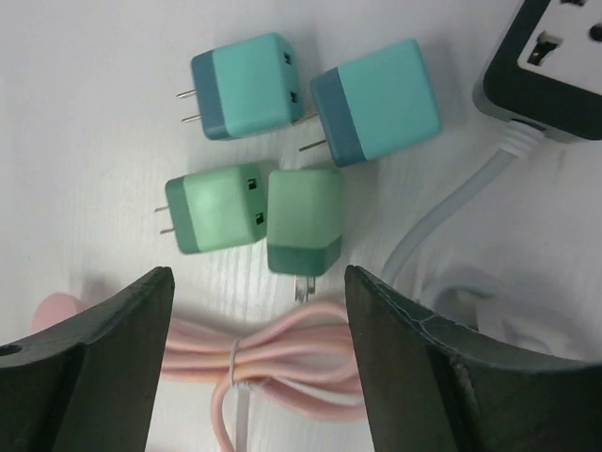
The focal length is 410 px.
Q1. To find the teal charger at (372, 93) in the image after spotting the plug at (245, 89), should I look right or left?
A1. right

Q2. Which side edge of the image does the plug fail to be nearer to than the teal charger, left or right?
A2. right

